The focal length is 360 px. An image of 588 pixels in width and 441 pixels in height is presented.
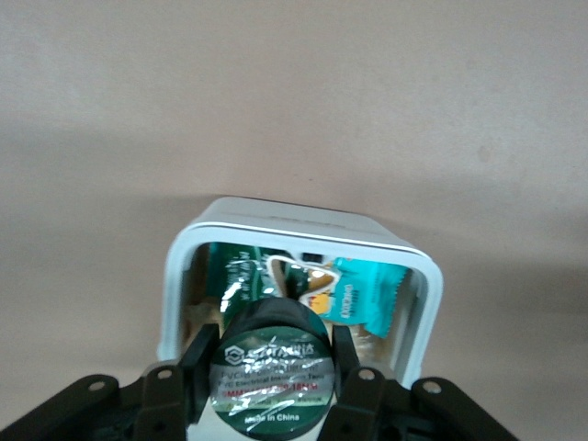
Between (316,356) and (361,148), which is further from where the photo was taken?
(361,148)

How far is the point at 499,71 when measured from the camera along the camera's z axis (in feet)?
0.940

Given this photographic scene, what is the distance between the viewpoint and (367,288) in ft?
0.673

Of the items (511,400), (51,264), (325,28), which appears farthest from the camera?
(511,400)

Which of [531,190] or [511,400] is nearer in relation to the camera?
[531,190]

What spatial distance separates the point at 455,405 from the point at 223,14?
281 millimetres

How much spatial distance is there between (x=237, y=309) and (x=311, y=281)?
47mm

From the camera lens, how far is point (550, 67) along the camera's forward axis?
28.9cm

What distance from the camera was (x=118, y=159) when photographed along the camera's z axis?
0.281 metres

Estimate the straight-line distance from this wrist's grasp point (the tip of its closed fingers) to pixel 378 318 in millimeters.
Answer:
75

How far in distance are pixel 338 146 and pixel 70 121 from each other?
21.0 cm

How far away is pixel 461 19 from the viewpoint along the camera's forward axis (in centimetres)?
27.5

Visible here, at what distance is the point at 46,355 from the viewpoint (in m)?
0.317

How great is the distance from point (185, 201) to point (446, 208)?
22.4 cm

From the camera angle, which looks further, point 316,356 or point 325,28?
point 325,28

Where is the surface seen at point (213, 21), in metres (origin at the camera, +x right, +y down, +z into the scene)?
(-0.062, -0.151, 0.262)

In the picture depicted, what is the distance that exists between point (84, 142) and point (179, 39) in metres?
0.109

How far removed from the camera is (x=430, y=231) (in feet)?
1.035

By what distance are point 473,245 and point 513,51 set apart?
0.163m

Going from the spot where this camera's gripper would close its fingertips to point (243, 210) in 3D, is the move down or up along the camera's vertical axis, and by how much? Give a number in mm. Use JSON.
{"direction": "up", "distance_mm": 71}

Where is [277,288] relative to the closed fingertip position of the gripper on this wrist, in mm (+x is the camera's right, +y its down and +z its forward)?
(0, -26, 38)

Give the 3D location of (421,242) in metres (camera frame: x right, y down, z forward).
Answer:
(0.111, 0.016, 0.317)

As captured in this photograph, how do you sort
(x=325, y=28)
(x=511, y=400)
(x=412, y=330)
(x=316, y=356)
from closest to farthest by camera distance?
(x=316, y=356) < (x=412, y=330) < (x=325, y=28) < (x=511, y=400)

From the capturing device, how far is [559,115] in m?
0.299

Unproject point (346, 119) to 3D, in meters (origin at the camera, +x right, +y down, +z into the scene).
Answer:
(0.040, -0.084, 0.287)

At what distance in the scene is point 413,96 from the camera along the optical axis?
286 millimetres

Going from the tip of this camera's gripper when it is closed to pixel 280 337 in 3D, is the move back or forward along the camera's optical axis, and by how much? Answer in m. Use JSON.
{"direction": "back", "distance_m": 0.030}
